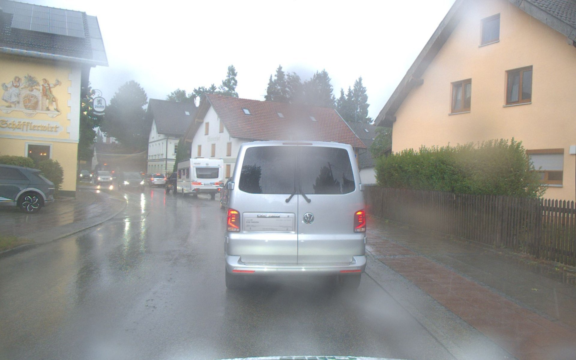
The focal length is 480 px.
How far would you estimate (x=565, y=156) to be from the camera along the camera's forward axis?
14.8 meters

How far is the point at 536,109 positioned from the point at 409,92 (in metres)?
6.38

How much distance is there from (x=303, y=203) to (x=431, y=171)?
8.25 metres

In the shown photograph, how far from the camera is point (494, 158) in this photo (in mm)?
10221

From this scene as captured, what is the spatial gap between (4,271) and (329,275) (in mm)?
7049

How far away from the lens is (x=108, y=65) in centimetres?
2481

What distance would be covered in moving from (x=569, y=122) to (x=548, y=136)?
0.78m

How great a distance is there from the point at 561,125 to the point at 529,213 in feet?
24.0

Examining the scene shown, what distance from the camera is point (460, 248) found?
35.3 ft

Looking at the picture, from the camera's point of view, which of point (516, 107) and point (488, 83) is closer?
point (516, 107)

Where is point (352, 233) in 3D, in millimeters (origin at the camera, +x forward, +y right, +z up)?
(5970, 735, -662)

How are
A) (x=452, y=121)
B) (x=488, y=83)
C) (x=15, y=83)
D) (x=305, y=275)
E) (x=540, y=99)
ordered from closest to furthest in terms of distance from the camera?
(x=305, y=275), (x=540, y=99), (x=488, y=83), (x=452, y=121), (x=15, y=83)

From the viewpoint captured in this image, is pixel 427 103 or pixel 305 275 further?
pixel 427 103

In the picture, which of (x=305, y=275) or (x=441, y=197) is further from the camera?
(x=441, y=197)

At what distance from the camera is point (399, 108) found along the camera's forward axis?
2194 centimetres

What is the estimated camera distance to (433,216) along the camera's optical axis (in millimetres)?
12854

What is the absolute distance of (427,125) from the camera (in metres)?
20.2

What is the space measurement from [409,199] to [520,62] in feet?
20.5

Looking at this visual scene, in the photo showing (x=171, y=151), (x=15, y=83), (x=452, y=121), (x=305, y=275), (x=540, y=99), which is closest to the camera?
(x=305, y=275)

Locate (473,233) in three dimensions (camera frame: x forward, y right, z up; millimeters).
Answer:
(10919, 4069, -1205)

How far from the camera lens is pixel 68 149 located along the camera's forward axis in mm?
25010

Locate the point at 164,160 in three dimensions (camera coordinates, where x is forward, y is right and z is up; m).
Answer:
(68.58, -18.19, 2.18)

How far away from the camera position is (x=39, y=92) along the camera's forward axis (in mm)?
24378
